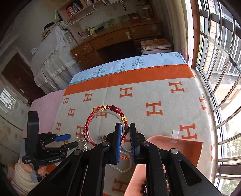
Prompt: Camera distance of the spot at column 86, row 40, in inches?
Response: 35 inches

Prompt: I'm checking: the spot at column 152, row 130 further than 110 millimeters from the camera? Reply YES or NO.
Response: YES

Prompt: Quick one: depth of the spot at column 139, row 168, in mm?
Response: 182 millimeters

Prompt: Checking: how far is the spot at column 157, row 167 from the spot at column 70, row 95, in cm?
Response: 53 centimeters

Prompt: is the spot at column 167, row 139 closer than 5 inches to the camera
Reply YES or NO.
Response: NO

